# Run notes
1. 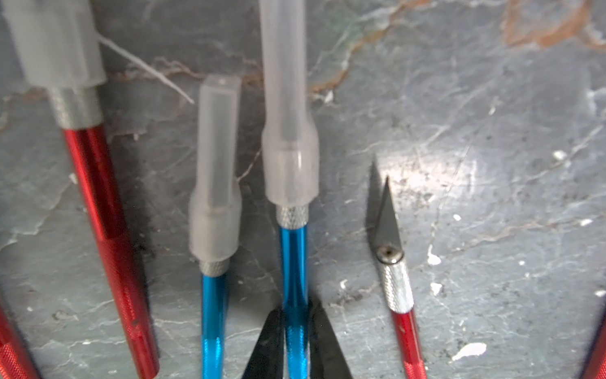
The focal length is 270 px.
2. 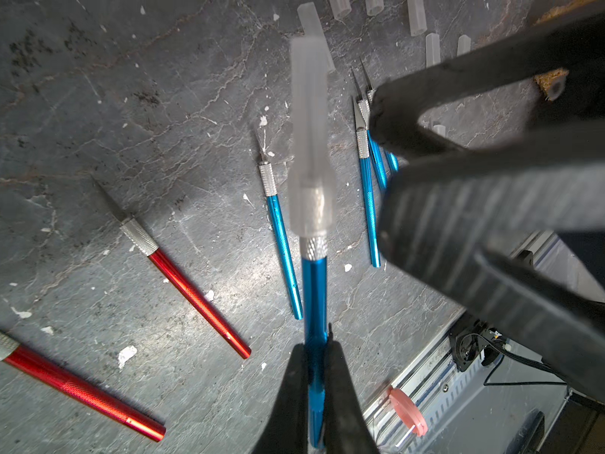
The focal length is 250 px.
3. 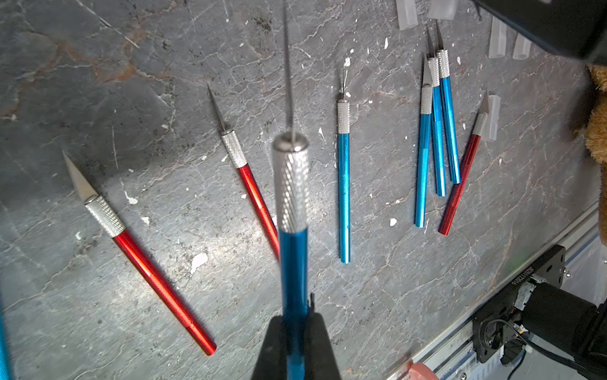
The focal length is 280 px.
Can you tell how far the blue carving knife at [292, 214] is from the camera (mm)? 71 millimetres
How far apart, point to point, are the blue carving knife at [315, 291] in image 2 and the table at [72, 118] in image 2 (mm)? 140 millimetres
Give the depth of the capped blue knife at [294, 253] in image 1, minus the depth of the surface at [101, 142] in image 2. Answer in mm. -54 millimetres
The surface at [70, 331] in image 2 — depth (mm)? 142 millimetres
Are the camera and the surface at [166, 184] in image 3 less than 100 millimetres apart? No
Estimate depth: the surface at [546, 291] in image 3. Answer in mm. 356 millimetres
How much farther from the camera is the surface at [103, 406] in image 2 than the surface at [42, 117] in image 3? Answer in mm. 30 millimetres
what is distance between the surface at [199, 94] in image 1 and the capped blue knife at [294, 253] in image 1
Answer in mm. 45 millimetres
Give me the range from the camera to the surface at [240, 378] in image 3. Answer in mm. 204 millimetres
